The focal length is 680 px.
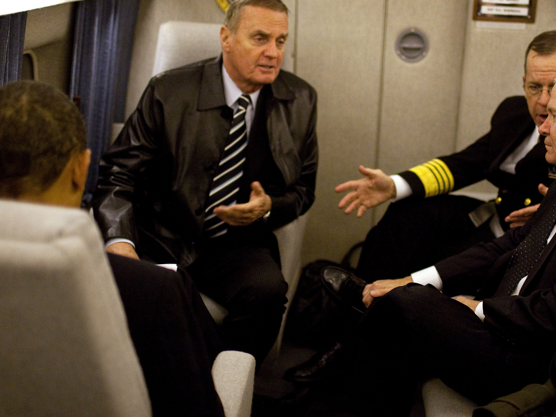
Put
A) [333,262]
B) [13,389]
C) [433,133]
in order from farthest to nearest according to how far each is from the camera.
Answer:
[433,133], [333,262], [13,389]

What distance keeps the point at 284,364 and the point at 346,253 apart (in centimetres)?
124

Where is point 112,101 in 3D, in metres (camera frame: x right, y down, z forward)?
(-0.94, -0.61, 3.96)

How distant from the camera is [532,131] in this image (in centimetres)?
317

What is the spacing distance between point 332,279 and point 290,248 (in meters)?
0.49

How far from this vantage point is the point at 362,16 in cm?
401

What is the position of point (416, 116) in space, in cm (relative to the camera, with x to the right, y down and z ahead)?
(85, -56, 413)

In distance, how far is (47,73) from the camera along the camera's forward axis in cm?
360

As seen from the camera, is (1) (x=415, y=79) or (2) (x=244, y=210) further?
(1) (x=415, y=79)

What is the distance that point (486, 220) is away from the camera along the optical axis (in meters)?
3.26

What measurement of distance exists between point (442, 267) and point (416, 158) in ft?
5.45

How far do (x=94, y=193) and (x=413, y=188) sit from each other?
4.89ft

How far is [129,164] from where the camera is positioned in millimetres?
3022

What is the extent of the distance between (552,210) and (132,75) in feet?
9.33

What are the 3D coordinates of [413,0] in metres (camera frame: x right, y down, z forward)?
(0.79, -1.22, 3.97)

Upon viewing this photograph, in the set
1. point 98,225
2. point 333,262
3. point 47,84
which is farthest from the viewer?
point 333,262

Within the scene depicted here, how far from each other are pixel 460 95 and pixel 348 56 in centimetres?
70

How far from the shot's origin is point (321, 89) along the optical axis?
4149 millimetres

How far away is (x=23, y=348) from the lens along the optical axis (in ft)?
3.38

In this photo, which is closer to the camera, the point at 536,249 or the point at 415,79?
the point at 536,249

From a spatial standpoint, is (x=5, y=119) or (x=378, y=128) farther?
(x=378, y=128)

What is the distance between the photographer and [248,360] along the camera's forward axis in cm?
179

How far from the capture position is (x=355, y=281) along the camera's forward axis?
2664 mm
